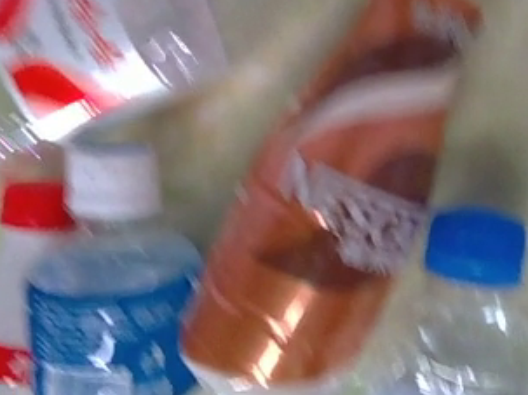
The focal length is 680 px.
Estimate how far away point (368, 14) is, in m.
0.20
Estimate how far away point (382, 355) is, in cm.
25.3
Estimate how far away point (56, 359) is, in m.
0.22
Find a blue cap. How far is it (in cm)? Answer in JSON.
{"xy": [476, 244], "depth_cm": 20.1}
